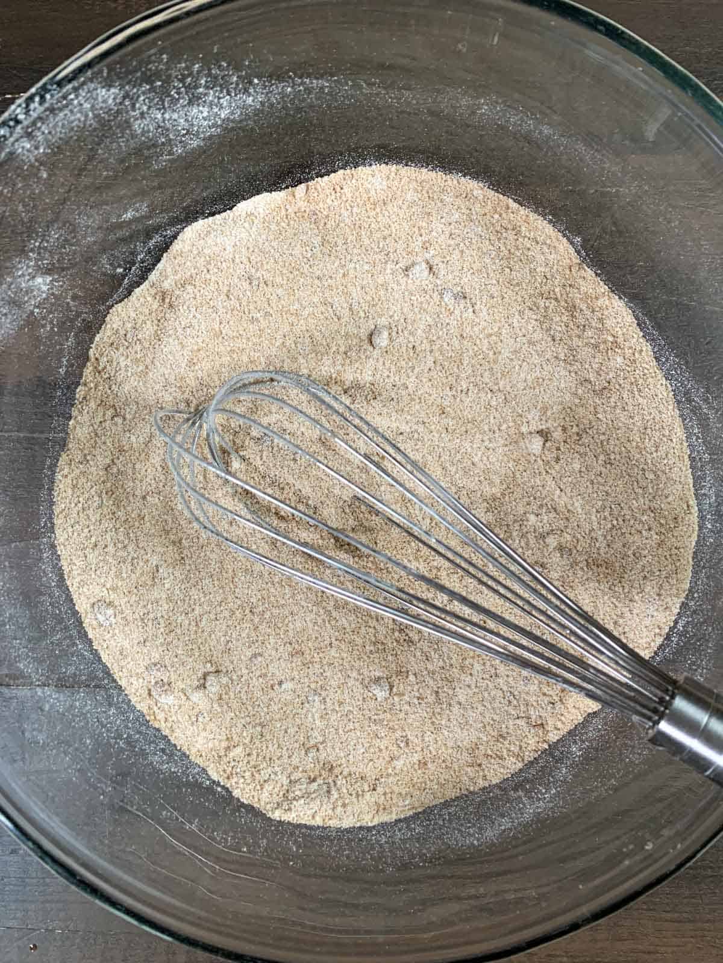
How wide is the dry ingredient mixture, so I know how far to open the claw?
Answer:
Best guess: 0.173 m.
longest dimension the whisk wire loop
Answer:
Approximately 0.146 m.
